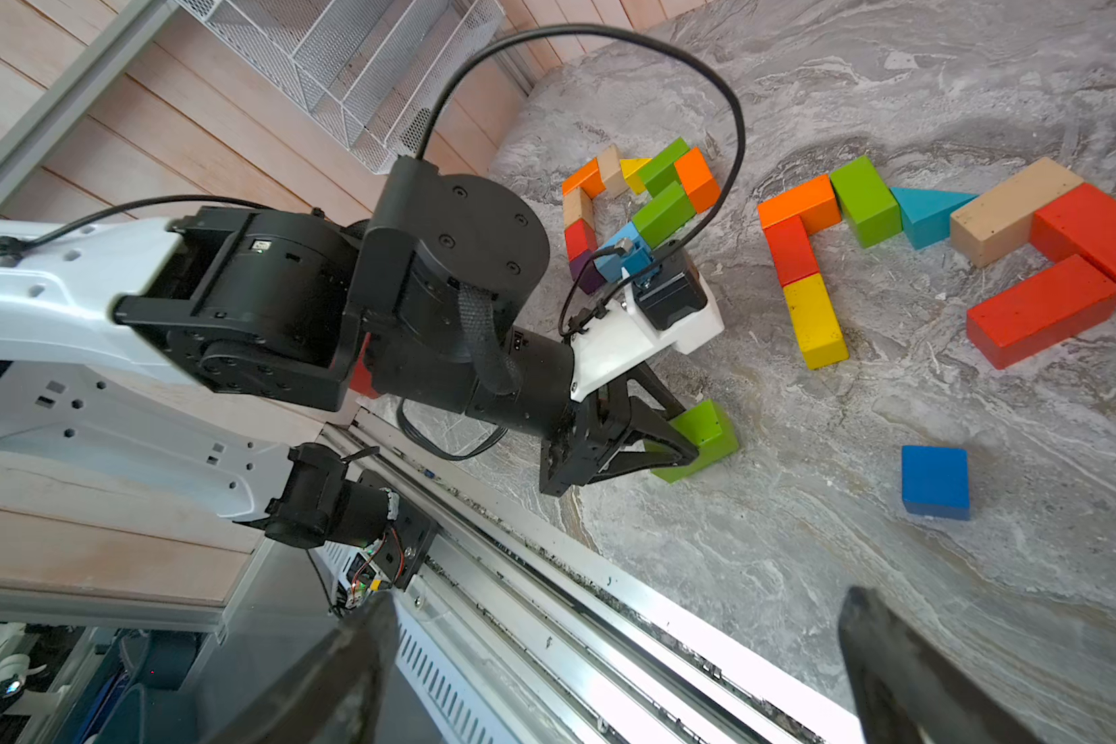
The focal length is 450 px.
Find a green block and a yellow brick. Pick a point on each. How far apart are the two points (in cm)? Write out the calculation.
Green block: pixel (871, 210), depth ≈ 34.1 cm
Yellow brick: pixel (821, 342), depth ≈ 31.8 cm
Offset across the image ≈ 10.5 cm
Depth offset = 34.1 - 31.8 = 2.3 cm
Total distance = √(offset across the image² + depth offset²) = √(10.5² + 2.3²) = 10.7 cm
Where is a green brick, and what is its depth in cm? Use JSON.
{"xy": [659, 173], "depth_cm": 50.7}
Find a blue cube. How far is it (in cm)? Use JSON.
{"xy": [934, 469], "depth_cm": 25.0}
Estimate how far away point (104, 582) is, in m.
0.59
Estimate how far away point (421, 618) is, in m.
0.45
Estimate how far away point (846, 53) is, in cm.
46.7
